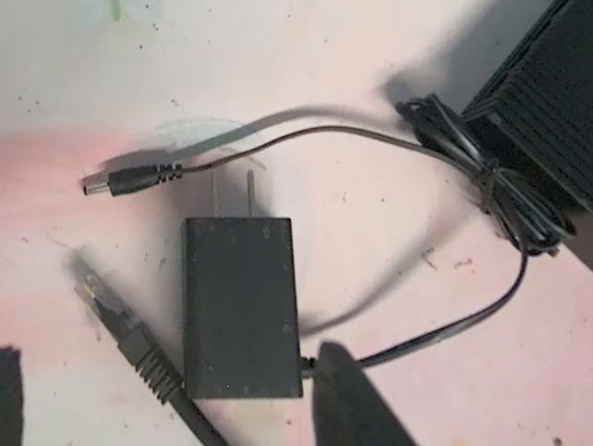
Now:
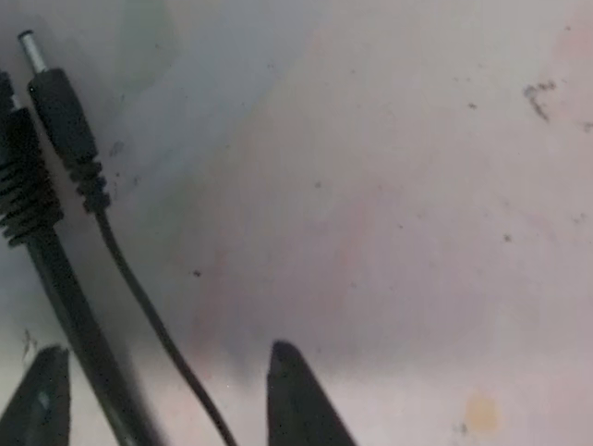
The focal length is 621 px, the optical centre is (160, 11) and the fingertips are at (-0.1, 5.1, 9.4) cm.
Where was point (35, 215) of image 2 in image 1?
[172, 380]
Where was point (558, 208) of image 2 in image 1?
[457, 316]
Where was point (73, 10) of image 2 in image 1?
[173, 282]
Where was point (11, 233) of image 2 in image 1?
[162, 393]
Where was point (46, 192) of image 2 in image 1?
[173, 368]
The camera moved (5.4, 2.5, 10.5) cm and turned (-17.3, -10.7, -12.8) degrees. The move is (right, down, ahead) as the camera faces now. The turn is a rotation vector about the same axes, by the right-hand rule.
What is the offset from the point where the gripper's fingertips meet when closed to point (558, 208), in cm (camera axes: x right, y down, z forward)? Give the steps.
Match in image 1: (457, 316)
Lens distortion: small, but non-square pixels can throw off triangulation
Estimated depth ~ 11.6 cm
Right of the camera ~ 7.5 cm
Down from the camera ~ 3.4 cm
Offset = (right, down, depth) - fingertips = (7.5, 3.4, 11.6) - (-0.1, 5.1, 9.4) = (7.6, -1.7, 2.2) cm
Would the fingertips close on that exact spot? no
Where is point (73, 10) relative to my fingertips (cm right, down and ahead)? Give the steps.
Match in image 1: (173, 282)
Lens distortion: small
Corrected for the turn = (173, 282) rotated by (17.3, 10.7, 12.8) degrees = (248, 91)
Parallax in x = 248 - 73 = 175 px
Pixels from centre = 248 - 160 = 88 px
Depth = (focal length * move right - pixels from centre * move ahead) / parallax = (621 * 5.4 - 88 * 10.5) / 175 = (3353.4 - 924) / 175 = 2429.4 / 175 = 13.9 cm
Right of the camera = (x - centre x) * depth / focal length = (73 - 160) * 13.9 / 621 = -1.9 cm
Down from the camera = (y - centre y) * depth / focal length = (10 - 11) * 13.9 / 621 = 0.0 cm
Offset = (right, down, depth) - fingertips = (-1.9, 0.0, 13.9) - (-0.1, 5.1, 9.4) = (-1.8, -5.1, 4.5) cm
Would the fingertips close on that exact spot? no
